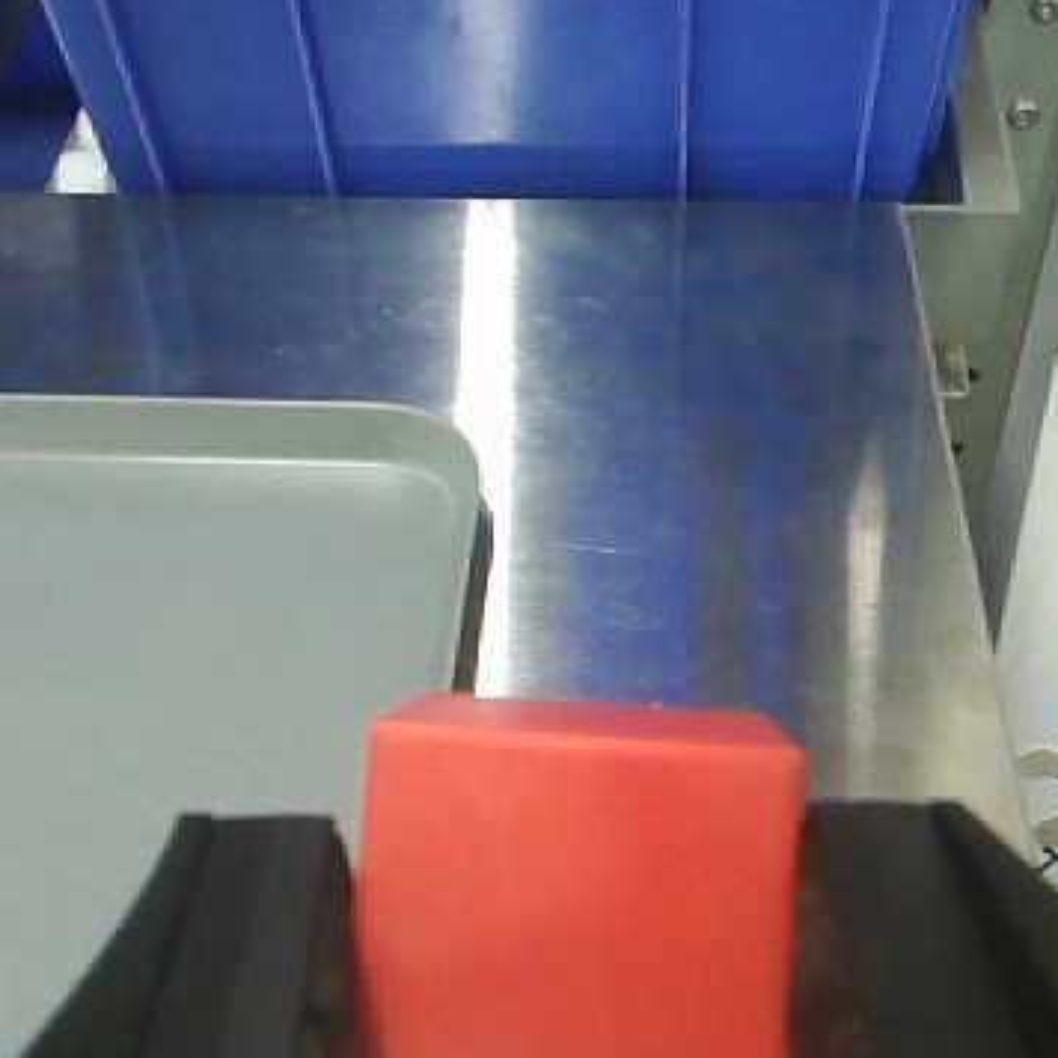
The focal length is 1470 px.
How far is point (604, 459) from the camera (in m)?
0.45
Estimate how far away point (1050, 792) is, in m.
1.07
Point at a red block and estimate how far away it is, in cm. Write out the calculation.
Location: (578, 940)
Edges: (354, 929), (793, 961)
Size in the image = √((793 - 354)² + (961 - 929)²) = 440 px
Physical size ≈ 3.2 cm
Distance from the camera = focal length × physical size / size in the image = 1470 × 3.2 / 440 = 10.7 cm
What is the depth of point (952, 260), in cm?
57.5
